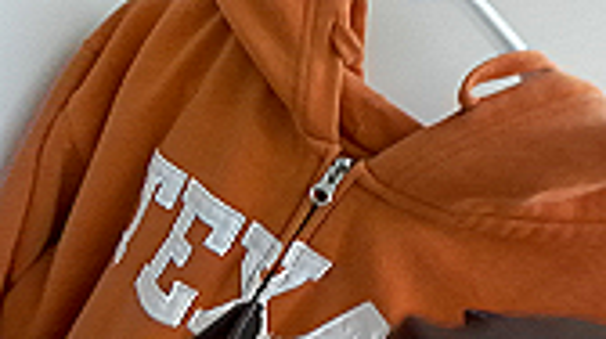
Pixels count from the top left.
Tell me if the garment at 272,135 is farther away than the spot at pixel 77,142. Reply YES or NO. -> NO
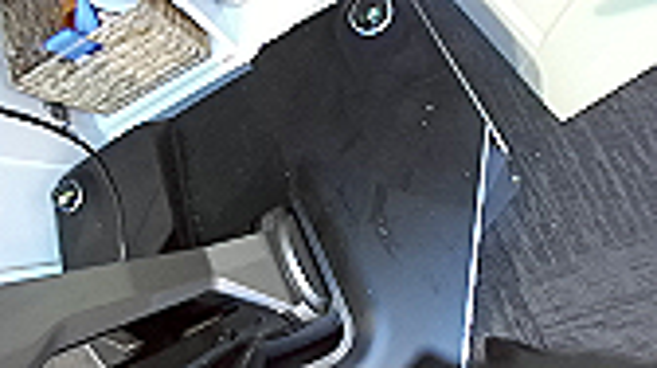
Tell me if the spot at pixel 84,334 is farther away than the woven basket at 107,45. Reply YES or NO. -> NO
